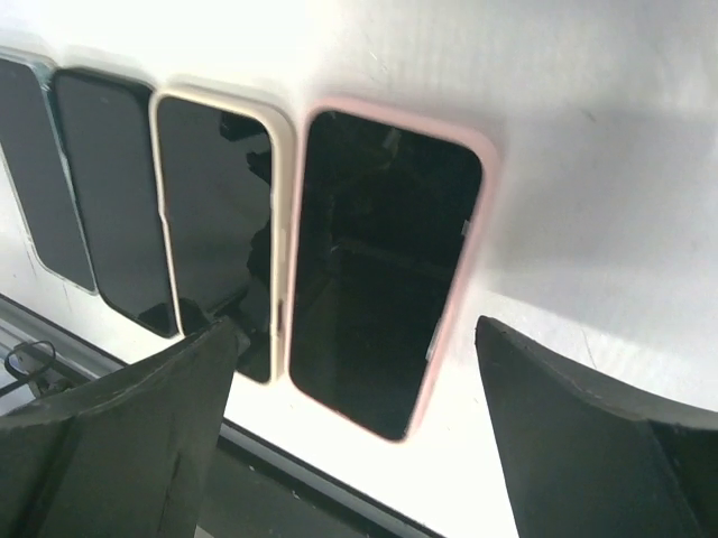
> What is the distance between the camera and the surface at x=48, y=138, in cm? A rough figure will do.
25 centimeters
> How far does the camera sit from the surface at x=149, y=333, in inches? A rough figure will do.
12 inches
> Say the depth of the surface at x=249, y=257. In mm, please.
207 millimeters
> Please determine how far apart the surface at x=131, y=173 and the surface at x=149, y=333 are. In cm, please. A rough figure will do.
13 centimeters
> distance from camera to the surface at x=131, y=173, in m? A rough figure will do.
0.22 meters
